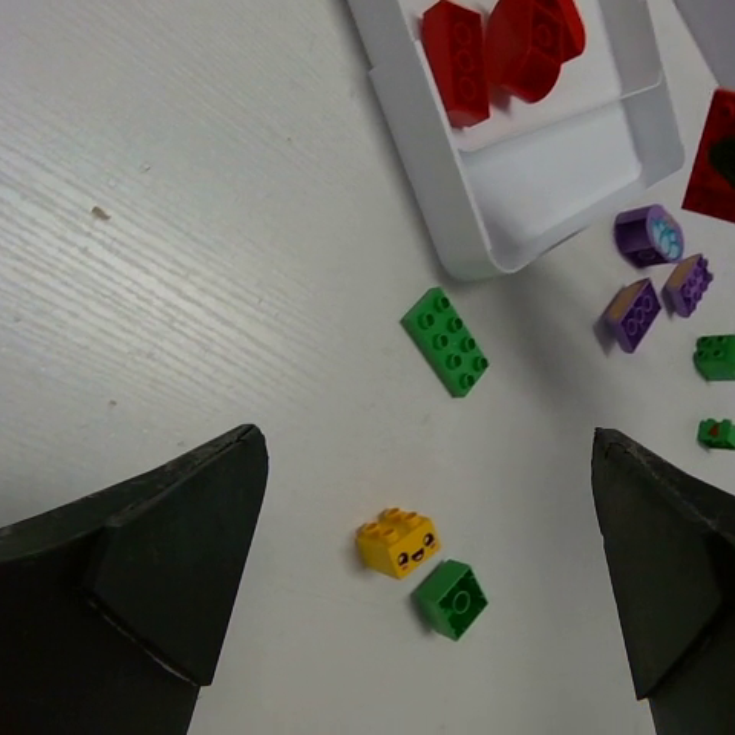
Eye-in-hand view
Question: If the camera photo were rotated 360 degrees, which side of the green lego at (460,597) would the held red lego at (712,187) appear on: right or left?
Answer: right

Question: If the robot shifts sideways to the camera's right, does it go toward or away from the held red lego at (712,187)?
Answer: toward

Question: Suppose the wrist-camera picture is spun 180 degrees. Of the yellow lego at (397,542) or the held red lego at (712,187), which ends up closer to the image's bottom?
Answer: the held red lego

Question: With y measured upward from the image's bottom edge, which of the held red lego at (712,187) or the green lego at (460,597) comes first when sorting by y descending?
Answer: the held red lego

